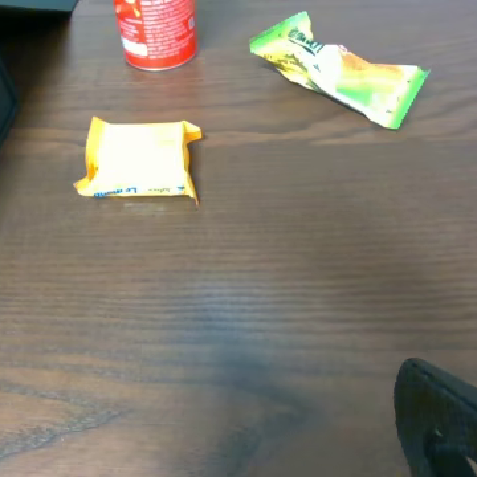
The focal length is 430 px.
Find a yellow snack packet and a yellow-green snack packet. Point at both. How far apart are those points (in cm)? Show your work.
Yellow snack packet: pixel (138, 154), depth ≈ 27.9 cm
Yellow-green snack packet: pixel (374, 86), depth ≈ 30.1 cm
Difference in the image plane ≈ 17.2 cm
Depth difference = 30.1 - 27.9 = 2.2 cm
Total distance = sqrt(difference in the image plane^2 + depth difference^2) = sqrt(17.2^2 + 2.2^2) = 17.3 cm
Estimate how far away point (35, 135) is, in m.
0.33
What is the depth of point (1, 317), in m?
0.24
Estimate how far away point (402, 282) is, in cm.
23.0
